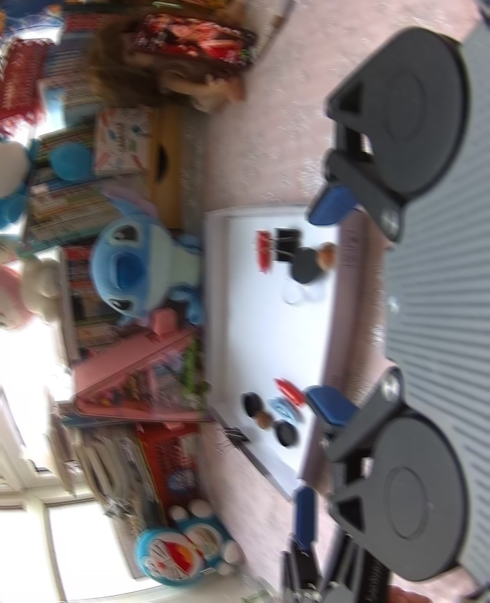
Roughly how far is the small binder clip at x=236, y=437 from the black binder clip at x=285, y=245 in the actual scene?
About 265 millimeters
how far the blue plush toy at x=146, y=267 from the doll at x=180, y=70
About 306 millimeters
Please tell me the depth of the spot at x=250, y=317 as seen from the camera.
About 357 millimeters
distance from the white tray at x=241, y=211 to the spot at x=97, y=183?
About 320 millimeters
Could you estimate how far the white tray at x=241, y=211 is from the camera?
About 311 millimeters
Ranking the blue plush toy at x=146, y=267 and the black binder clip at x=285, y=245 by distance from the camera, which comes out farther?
The blue plush toy
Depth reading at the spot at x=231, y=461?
About 449 millimeters
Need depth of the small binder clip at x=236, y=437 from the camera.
About 365 millimeters
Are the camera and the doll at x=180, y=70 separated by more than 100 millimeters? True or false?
True
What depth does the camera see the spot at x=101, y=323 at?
About 482 millimeters
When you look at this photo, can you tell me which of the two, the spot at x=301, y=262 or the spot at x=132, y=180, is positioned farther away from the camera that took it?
The spot at x=132, y=180
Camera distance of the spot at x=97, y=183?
About 442 millimeters
